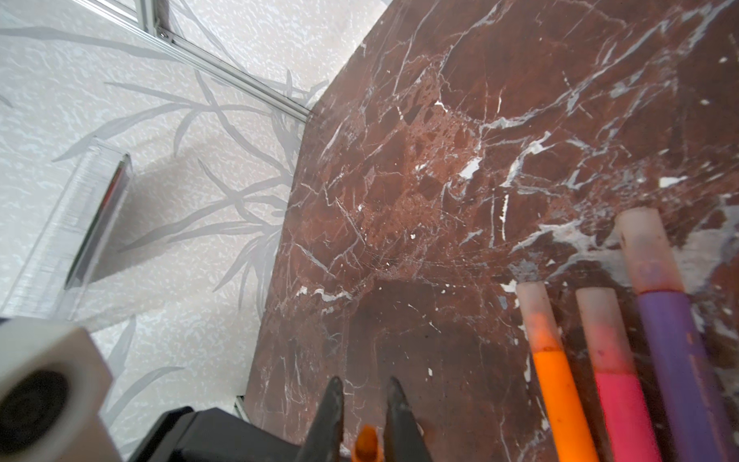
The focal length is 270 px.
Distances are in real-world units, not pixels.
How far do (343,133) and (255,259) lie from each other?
0.392 metres

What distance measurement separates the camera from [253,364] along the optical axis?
0.583m

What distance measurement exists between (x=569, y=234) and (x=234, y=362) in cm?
70.9

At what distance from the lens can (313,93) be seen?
2.481ft

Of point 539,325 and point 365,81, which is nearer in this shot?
point 539,325

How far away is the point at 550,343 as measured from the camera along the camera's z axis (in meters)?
0.147

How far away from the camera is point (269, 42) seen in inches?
24.83

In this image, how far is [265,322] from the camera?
591mm

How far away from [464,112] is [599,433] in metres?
0.233

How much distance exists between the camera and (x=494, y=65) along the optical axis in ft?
0.804

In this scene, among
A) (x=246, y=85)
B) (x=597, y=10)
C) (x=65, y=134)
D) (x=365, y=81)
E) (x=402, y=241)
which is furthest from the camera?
(x=246, y=85)

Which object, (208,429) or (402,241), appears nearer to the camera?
(208,429)

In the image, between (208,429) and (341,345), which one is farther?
(341,345)

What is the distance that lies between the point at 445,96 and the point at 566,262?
0.199 meters

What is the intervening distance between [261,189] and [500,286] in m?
0.681

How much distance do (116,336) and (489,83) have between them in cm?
74.5

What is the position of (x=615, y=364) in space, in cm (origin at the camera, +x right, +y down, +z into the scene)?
(10.9, 5.5, 12.4)

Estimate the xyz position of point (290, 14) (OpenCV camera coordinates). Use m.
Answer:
(-0.164, -0.420, 0.565)

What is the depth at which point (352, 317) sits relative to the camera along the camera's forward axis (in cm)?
32.1

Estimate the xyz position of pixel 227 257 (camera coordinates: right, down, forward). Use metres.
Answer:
(-0.353, 0.062, 0.661)

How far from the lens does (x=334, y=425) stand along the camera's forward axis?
0.069m

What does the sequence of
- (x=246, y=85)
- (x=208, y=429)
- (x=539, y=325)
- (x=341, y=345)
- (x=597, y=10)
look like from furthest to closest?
(x=246, y=85), (x=341, y=345), (x=597, y=10), (x=539, y=325), (x=208, y=429)

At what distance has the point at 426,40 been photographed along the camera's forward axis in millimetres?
351
